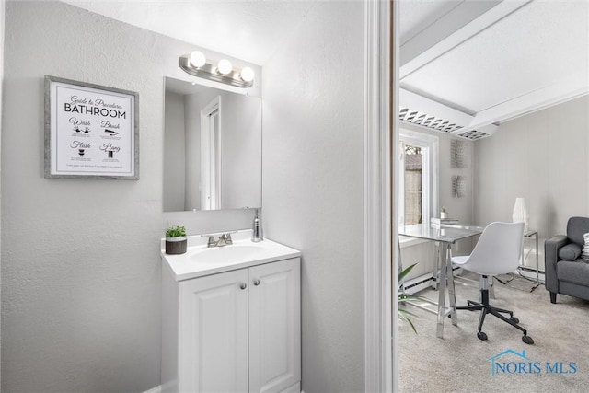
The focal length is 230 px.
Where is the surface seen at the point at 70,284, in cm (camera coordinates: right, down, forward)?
(-118, 46, 119)

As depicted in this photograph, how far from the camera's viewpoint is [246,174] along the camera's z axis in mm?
1698

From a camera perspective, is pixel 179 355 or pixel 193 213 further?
pixel 193 213

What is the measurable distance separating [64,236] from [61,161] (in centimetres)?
39

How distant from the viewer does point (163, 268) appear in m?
1.36

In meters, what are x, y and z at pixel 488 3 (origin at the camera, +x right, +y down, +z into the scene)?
(0.87, -0.86, 1.01)

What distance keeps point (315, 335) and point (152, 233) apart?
44.5 inches

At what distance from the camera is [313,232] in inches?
48.5

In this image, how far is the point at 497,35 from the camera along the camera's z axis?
3.86ft

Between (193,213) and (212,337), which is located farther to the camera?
(193,213)

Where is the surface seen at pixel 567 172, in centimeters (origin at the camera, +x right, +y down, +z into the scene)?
(148, -13, 123)

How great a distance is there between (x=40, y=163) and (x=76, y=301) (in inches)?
28.8

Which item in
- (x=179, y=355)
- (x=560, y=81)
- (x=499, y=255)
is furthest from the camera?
(x=499, y=255)

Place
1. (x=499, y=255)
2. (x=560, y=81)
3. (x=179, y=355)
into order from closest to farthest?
(x=179, y=355)
(x=560, y=81)
(x=499, y=255)

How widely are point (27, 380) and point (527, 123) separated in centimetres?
309

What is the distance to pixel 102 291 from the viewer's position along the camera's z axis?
1264mm

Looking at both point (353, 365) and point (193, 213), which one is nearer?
point (353, 365)

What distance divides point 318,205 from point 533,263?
200 centimetres

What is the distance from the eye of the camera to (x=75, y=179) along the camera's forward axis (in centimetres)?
119

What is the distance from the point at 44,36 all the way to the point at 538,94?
2.68 m

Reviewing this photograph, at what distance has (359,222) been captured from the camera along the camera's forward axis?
3.20 ft

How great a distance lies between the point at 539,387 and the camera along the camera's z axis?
4.08 feet

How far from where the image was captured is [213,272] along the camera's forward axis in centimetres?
107
